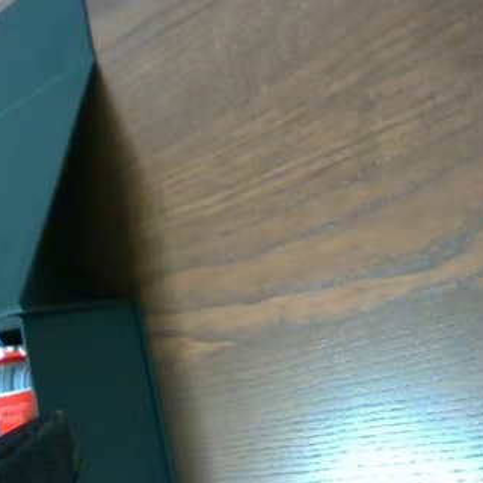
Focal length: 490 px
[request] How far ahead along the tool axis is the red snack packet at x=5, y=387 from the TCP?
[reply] 17.5cm
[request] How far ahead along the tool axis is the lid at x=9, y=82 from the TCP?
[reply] 32.5cm
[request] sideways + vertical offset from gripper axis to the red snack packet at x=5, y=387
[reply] left: 19.0cm and down: 12.4cm
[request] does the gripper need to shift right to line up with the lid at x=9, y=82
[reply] nope
